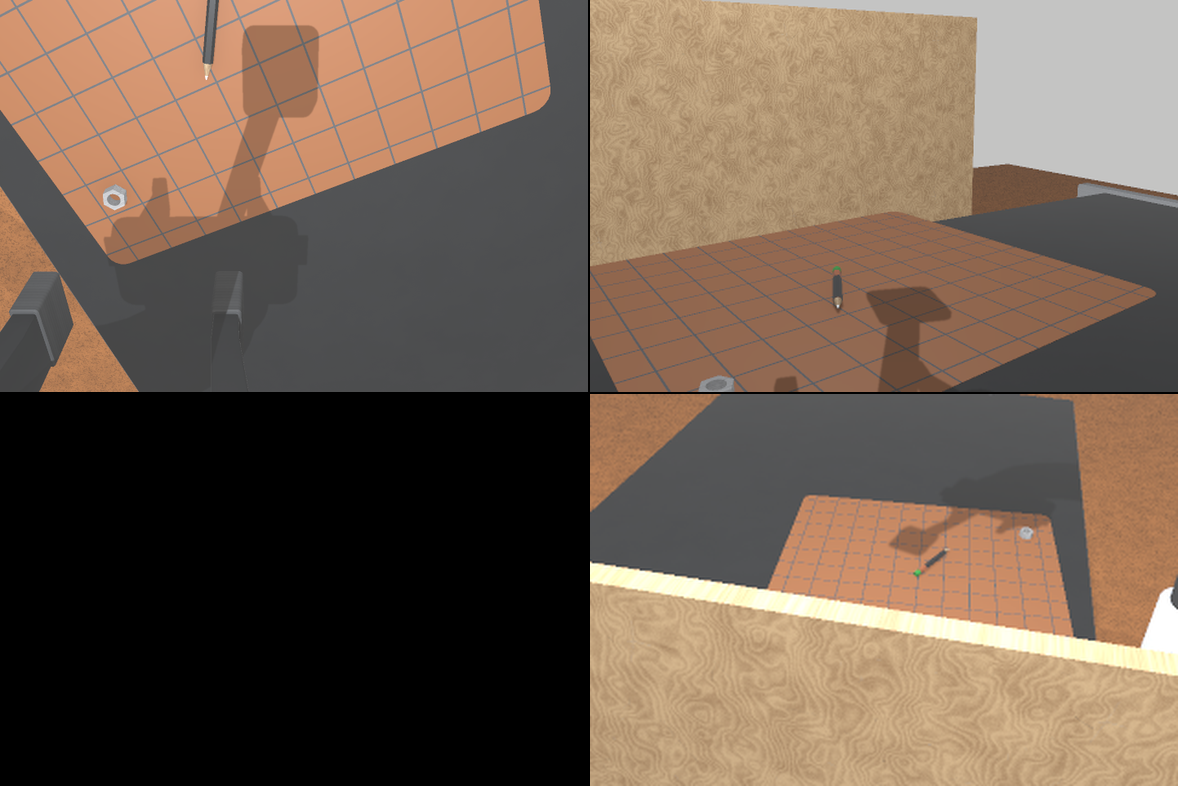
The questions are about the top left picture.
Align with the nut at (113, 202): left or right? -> I'd say left.
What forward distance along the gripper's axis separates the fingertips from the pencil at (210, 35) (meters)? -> 0.256 meters from the fingertips.
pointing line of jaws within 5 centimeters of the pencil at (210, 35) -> Yes
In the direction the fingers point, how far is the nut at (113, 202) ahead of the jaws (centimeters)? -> I'd say 25.5 centimeters.
